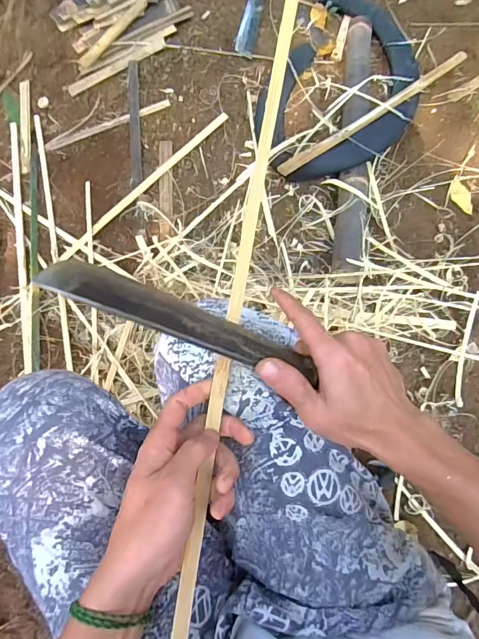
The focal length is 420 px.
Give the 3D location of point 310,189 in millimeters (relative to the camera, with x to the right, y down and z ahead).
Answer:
(160, -295, 943)

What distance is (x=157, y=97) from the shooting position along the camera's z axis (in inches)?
38.09

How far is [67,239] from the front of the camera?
2.949ft

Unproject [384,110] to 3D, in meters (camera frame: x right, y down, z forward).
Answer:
(0.332, -0.478, 0.951)

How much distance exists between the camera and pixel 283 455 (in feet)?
1.216

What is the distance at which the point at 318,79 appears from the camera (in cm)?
105.4

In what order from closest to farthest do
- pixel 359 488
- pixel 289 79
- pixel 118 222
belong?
pixel 359 488, pixel 118 222, pixel 289 79

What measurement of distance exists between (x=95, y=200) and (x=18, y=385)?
66.0 centimetres

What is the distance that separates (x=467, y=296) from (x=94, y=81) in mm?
966

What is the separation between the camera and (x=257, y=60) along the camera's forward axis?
3.416 feet

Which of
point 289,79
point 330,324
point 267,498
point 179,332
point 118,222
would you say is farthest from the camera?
point 289,79

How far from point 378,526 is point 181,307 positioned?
0.962 feet

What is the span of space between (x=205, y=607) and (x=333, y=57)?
1216 millimetres

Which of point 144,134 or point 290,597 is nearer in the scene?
point 290,597

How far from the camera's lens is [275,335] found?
395 mm

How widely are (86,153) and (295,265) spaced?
0.548 metres

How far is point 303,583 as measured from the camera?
0.399m

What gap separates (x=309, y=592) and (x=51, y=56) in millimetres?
1190

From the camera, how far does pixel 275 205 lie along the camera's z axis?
933 millimetres

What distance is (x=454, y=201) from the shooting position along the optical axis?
3.058ft

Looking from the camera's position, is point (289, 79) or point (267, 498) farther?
point (289, 79)

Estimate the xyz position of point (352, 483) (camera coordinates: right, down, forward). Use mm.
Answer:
(113, 163, 413)

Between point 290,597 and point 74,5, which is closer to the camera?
point 290,597
